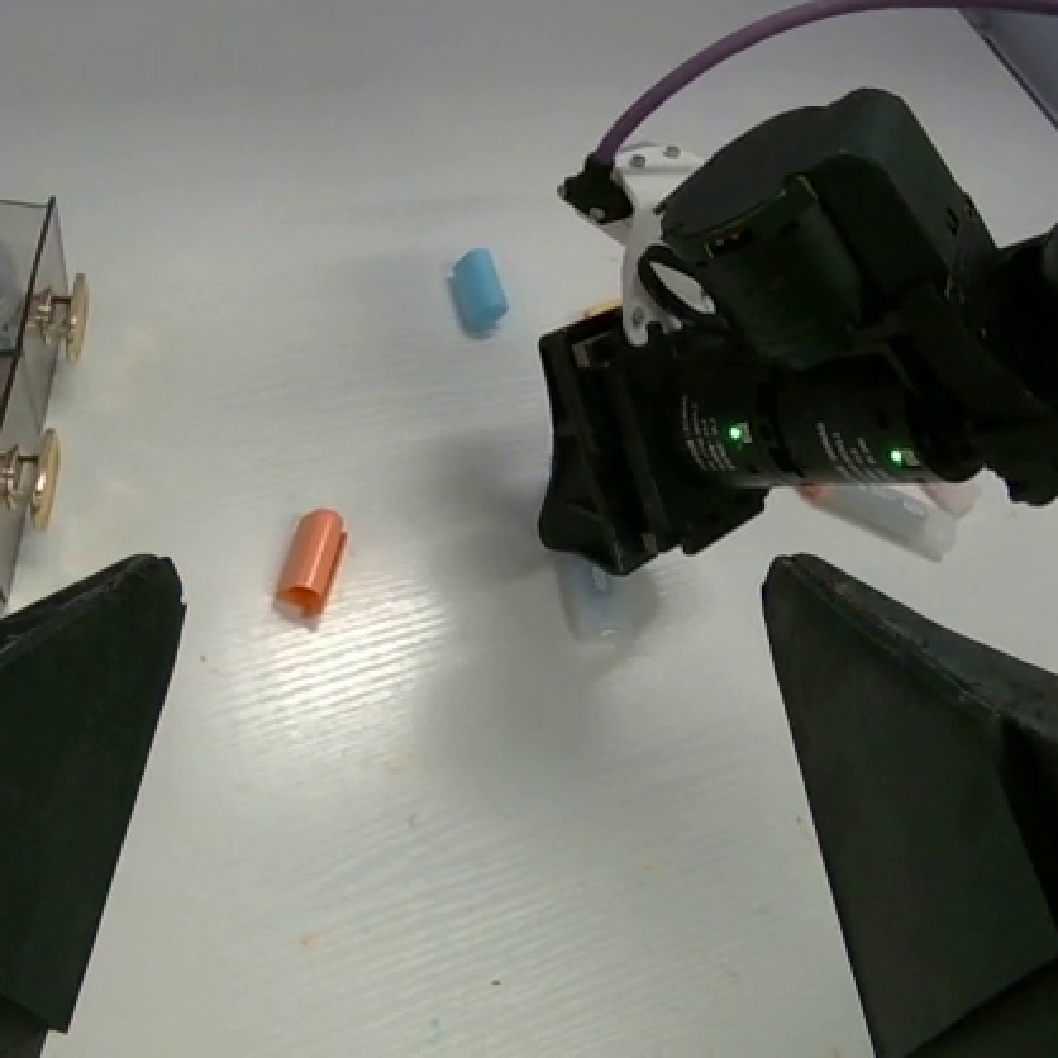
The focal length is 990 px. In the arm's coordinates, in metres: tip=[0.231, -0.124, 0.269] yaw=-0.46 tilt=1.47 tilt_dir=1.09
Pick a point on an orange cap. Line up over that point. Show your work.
Orange cap: pixel (317, 540)
Where the gripper would land: (311, 892)
Error right in the picture: about -0.013 m
Error up in the picture: about 0.134 m
Picture right, in the arm's axes = (cos(yaw), sin(yaw)) = (cos(-0.46), sin(-0.46)) = (0.896, -0.444)
Picture up, in the arm's axes = (-sin(yaw), cos(yaw)) = (0.444, 0.896)
Move = error right * picture right + error up * picture up = -0.013 * (0.896, -0.444) + 0.134 * (0.444, 0.896) = (0.048, 0.126) m
Target = tip + move = (0.231, -0.124) + (0.048, 0.126) = (0.279, 0.002) m
Length of the move = sqrt(0.048^2 + 0.126^2) = 0.135 m
Lined up to begin with (within 0.02 m)? 0.135 >= 0.02, so no
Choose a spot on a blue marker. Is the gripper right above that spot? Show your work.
Blue marker: pixel (477, 284)
Where the gripper would land: (311, 892)
Error right in the picture: about 0.054 m
Error up in the picture: about 0.297 m
Picture right, in the arm's axes = (cos(yaw), sin(yaw)) = (cos(-0.46), sin(-0.46)) = (0.896, -0.444)
Picture up, in the arm's axes = (-sin(yaw), cos(yaw)) = (0.444, 0.896)
Move = error right * picture right + error up * picture up = 0.054 * (0.896, -0.444) + 0.297 * (0.444, 0.896) = (0.180, 0.242) m
Target = tip + move = (0.231, -0.124) + (0.180, 0.242) = (0.411, 0.118) m
Length of the move = sqrt(0.180^2 + 0.242^2) = 0.302 m
Lined up (within 0.02 m)? 0.302 >= 0.02, so no
